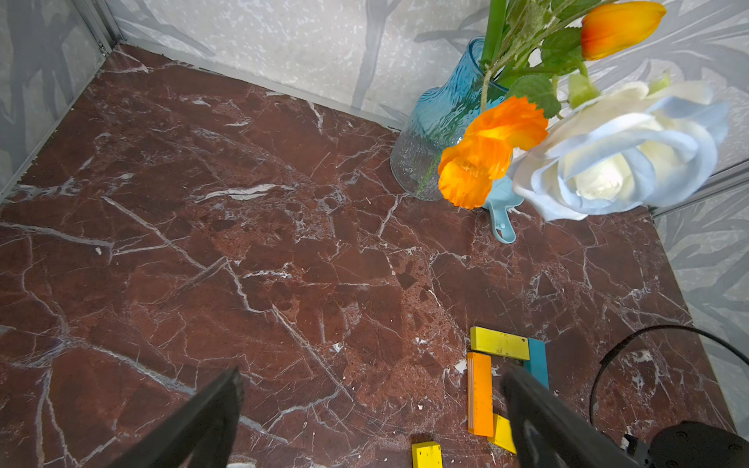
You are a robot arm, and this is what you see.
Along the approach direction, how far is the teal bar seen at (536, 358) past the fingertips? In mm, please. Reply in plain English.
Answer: Measured along the approach axis, the fingertips are short of the teal bar seen at (536, 358) by 201 millimeters.
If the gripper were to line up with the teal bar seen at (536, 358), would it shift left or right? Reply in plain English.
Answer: With the gripper as reference, the teal bar seen at (536, 358) sits to the right.
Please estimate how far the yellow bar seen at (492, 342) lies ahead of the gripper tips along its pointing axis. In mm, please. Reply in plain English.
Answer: The axial distance from the jaws to the yellow bar seen at (492, 342) is 203 millimeters.
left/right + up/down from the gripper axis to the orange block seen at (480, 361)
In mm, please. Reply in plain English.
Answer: The sideways and vertical offset from the gripper's axis to the orange block seen at (480, 361) is 145 millimeters right and 217 millimeters down.
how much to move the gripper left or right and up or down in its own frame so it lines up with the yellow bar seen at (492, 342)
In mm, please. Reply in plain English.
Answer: The alignment correction needed for the yellow bar seen at (492, 342) in the gripper's own frame is 170 millimeters right and 208 millimeters down.
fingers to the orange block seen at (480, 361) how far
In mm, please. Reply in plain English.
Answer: From the fingertips, the distance to the orange block comes to 317 millimeters.
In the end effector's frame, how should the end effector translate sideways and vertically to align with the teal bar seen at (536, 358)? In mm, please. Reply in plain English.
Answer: The alignment correction needed for the teal bar seen at (536, 358) in the gripper frame is 239 millimeters right and 237 millimeters down.
